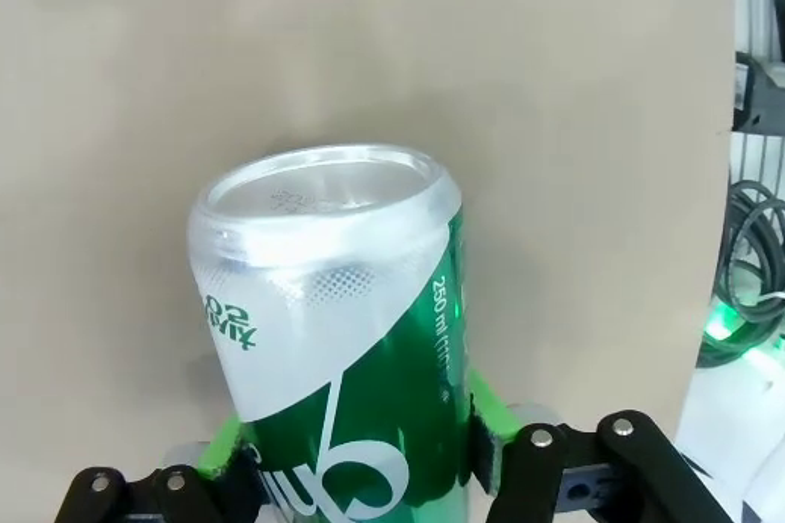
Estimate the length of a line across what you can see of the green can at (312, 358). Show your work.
Actual size ≈ 4.6 cm
Edge pixels: (219, 362), (464, 353)
Size in the image = √((464 − 219)² + (362 − 353)²) = 245 px
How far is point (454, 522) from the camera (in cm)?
11.7
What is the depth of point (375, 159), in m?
0.113
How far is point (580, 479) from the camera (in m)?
0.098
